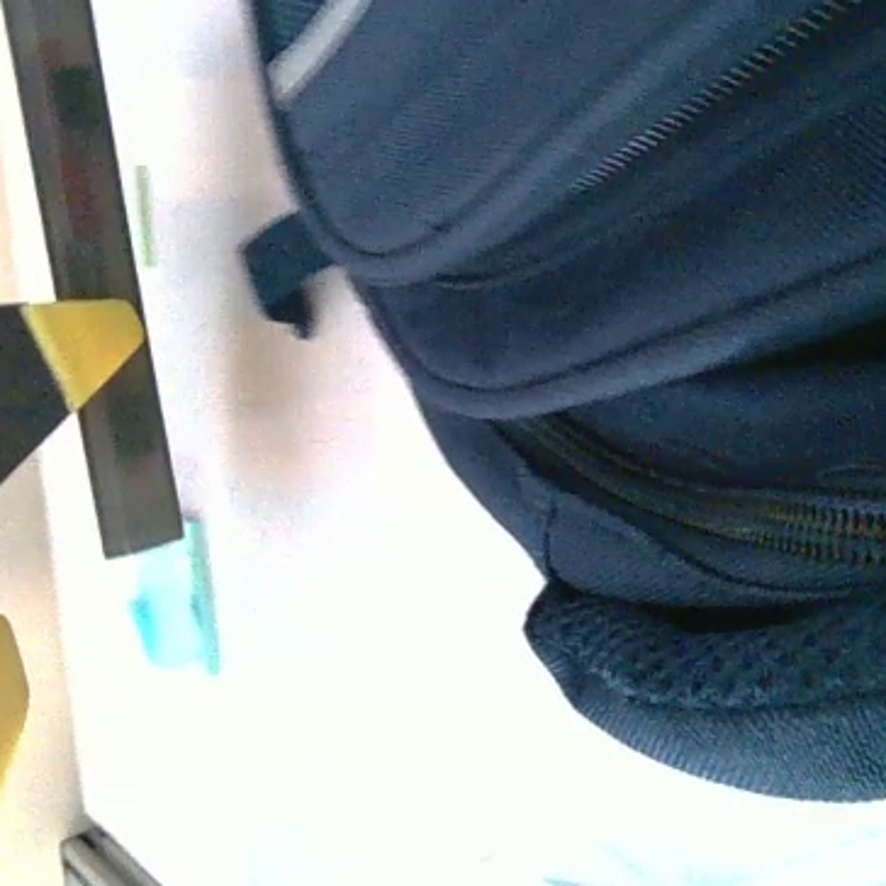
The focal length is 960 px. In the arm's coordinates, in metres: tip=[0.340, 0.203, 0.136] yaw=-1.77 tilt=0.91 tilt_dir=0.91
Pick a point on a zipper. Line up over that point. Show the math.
Zipper: pixel (836, 526)
Spot straight below the gripper: (753, 562)
Offset right in the image: about 0.011 m
Offset up in the image: about 0.007 m
Image right, in the arm's axes = (cos(yaw), sin(yaw)) = (cos(-1.77), sin(-1.77)) = (-0.198, -0.980)
Image up, in the arm's axes = (-sin(yaw), cos(yaw)) = (0.980, -0.198)
Move = offset right * image right + offset up * image up = 0.011 * (-0.198, -0.980) + 0.007 * (0.980, -0.198) = (0.005, -0.012) m
New position = tip + move = (0.340, 0.203) + (0.005, -0.012) = (0.345, 0.191) m
Length of the move = sqrt(0.005^2 + (-0.012)^2) = 0.013 m
Lined up before moving (within 0.02 m)? 0.013 < 0.02, so yes
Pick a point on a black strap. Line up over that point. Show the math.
Black strap: pixel (283, 259)
Spot straight below the gripper: (753, 562)
Offset right in the image: about -0.235 m
Offset up in the image: about 0.029 m
Image right, in the arm's axes = (cos(yaw), sin(yaw)) = (cos(-1.77), sin(-1.77)) = (-0.198, -0.980)
Image up, in the arm's axes = (-sin(yaw), cos(yaw)) = (0.980, -0.198)
Move = offset right * image right + offset up * image up = -0.235 * (-0.198, -0.980) + 0.029 * (0.980, -0.198) = (0.075, 0.225) m
New position = tip + move = (0.340, 0.203) + (0.075, 0.225) = (0.415, 0.428) m
Length of the move = sqrt(0.075^2 + 0.225^2) = 0.237 m
Lined up before moving (within 0.02 m)? 0.237 >= 0.02, so no
